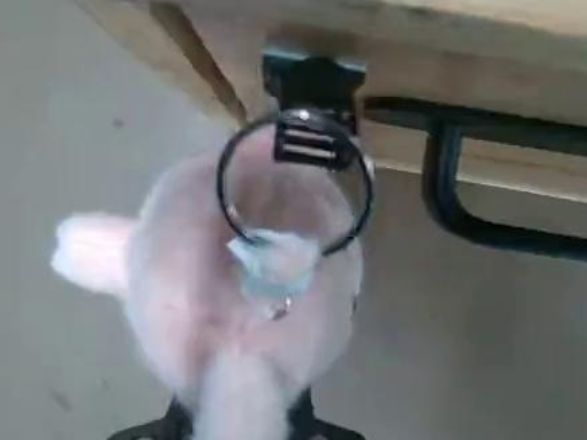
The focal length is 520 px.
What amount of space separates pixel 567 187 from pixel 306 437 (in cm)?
28.2

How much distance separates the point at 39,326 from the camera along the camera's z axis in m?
0.396

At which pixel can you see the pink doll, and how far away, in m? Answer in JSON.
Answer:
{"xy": [240, 298], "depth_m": 0.130}

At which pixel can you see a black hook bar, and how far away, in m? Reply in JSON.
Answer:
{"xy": [482, 229], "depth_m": 0.139}

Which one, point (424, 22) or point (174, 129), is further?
point (174, 129)

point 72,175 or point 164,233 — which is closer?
point 164,233

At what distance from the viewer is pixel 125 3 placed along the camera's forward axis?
0.080 meters

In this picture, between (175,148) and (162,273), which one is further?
(175,148)

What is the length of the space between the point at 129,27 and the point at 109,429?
1.259ft

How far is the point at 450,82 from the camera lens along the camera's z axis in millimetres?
111

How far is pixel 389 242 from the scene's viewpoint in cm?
39.8

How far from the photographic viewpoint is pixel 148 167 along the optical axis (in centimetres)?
39.0

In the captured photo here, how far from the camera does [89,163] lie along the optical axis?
0.389 m

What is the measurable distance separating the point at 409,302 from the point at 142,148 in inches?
9.23

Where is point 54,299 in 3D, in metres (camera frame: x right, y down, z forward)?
(-0.184, 0.061, 0.395)

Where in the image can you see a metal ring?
(295, 182)

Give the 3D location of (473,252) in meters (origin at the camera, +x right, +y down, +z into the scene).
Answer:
(0.137, 0.025, 0.400)

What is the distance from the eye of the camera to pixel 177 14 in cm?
9.0

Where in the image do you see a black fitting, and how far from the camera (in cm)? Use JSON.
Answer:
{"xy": [311, 74], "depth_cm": 10.4}

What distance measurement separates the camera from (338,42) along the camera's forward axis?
0.093 metres

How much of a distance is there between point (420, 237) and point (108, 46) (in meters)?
0.275
